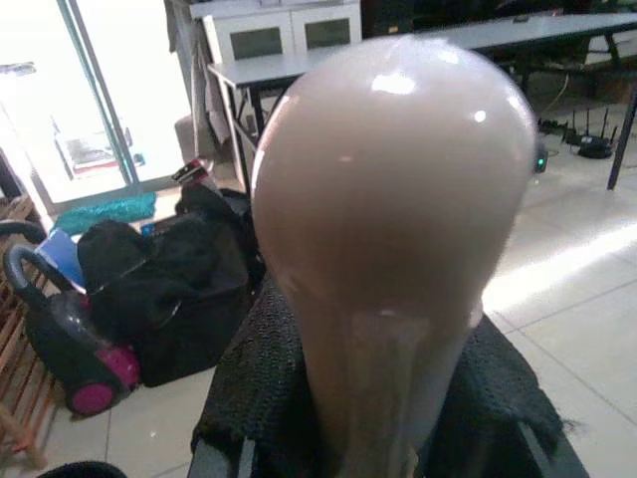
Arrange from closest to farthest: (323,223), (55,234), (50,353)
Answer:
(323,223) < (50,353) < (55,234)

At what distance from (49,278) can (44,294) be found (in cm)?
3.9

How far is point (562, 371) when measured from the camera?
94.7cm

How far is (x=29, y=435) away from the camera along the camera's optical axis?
86.2cm

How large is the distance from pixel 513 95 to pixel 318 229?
36 mm

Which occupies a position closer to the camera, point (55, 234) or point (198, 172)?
point (55, 234)

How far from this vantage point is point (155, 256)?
39.80 inches

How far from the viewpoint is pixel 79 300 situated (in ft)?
3.175

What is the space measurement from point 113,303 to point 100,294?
4.4cm

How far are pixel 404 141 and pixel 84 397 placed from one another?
114.4 cm

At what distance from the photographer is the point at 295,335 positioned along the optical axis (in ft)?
0.201

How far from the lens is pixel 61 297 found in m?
0.954

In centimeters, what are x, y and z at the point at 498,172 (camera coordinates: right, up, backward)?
(2.4, 0.9, -5.6)

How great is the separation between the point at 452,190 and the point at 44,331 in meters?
1.095

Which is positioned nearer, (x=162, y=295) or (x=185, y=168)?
(x=162, y=295)

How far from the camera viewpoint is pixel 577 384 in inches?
36.06

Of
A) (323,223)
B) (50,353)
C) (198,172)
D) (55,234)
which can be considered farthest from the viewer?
(198,172)

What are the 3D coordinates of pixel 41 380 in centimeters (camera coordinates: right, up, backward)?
(-69.5, -35.1, -100.3)

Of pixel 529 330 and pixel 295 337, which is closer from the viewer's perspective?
pixel 295 337

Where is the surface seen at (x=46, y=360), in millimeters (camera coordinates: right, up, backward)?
(-630, -278, -925)

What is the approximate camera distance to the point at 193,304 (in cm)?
98.3

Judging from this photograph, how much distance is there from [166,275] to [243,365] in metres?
0.986

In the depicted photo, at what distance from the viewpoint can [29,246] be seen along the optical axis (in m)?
0.979
